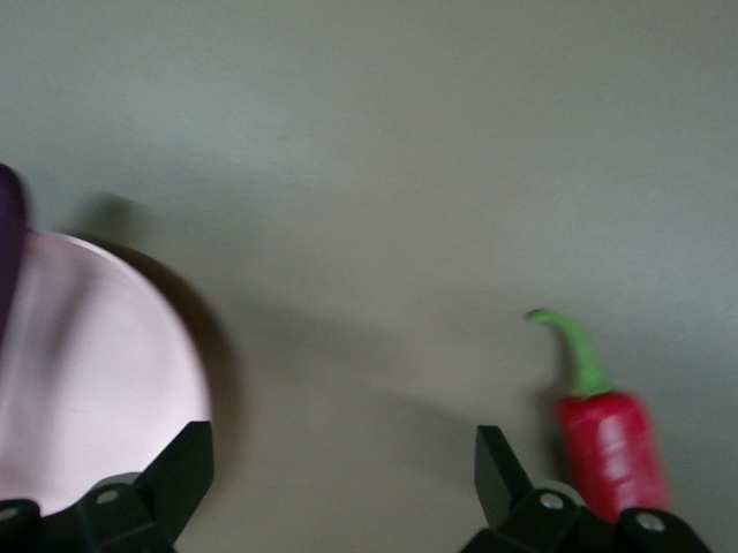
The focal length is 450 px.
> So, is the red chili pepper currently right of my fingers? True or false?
True
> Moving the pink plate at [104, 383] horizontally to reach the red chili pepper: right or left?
Right
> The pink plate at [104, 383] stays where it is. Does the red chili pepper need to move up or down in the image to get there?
Up
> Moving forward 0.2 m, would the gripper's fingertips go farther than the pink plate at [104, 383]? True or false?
True
